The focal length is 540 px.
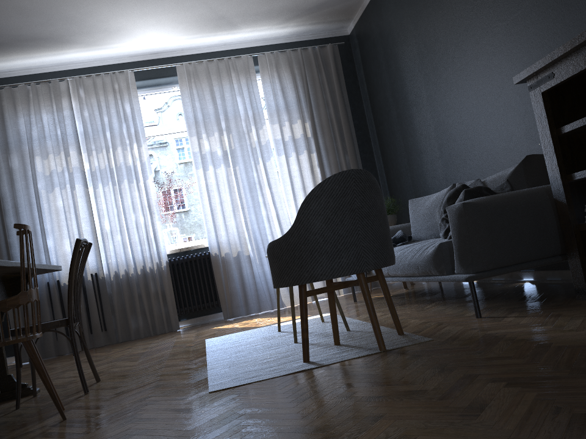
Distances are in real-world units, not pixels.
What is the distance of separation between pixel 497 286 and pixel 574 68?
188cm

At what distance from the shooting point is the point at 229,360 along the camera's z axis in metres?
2.94

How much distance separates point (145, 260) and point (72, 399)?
287 centimetres

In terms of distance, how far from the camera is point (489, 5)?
3658mm

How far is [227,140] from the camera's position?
580 cm

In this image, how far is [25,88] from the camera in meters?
5.55

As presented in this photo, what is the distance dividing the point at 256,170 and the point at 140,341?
211 cm

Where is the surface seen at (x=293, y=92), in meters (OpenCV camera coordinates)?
(0.01, -1.40, 6.03)

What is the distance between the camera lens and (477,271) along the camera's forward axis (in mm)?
2714

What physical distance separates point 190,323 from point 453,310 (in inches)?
131

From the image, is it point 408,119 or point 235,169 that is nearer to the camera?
point 408,119

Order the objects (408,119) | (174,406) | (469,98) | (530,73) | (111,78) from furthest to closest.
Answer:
(111,78) > (408,119) > (469,98) > (530,73) > (174,406)

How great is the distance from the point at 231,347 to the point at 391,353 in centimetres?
143

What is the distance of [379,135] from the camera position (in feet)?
19.8

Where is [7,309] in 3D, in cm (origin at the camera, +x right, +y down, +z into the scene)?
(-133, 42, 251)

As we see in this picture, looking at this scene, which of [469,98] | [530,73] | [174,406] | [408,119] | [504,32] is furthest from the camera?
[408,119]

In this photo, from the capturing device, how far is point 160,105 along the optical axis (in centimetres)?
615

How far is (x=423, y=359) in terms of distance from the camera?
2054 millimetres

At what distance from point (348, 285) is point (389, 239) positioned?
289 mm

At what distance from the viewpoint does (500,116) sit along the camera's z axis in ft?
12.3

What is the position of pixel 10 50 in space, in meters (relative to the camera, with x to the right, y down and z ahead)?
(-2.74, -1.63, 5.27)

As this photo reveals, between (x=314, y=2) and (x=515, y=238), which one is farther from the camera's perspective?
(x=314, y=2)

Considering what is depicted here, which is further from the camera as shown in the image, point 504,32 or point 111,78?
point 111,78
